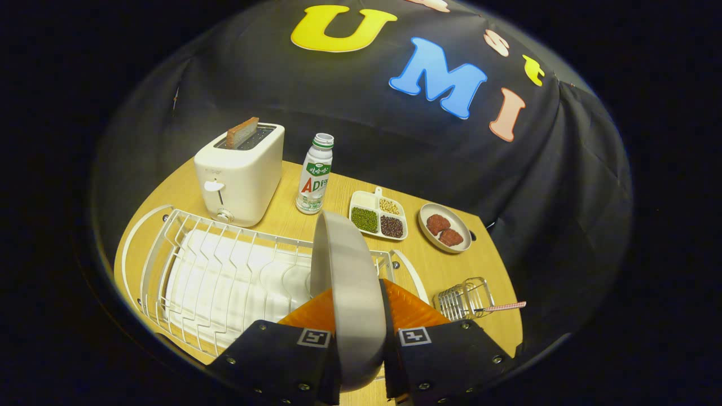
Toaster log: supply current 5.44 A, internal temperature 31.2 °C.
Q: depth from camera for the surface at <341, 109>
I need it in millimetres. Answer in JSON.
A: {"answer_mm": 493}
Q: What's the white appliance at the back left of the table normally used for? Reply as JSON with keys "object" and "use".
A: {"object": "toaster", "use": "toasting slices of bread"}
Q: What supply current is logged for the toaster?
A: 5.44 A
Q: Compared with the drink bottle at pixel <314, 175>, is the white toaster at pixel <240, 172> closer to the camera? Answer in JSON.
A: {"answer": true}
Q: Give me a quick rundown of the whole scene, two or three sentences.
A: A gripper is holding a pale dish-like object over a light wood table that has a white wire rack, a toaster, a bottle, a divided dish of small grains or beans, and a round dish with brown patties. A small wire basket sits toward the right side. Behind the table is a black cloth with colorful letters on it.
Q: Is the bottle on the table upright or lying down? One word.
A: Upright
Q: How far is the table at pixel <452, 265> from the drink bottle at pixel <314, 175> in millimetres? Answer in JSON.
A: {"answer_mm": 395}
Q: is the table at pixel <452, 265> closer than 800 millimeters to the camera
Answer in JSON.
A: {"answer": true}
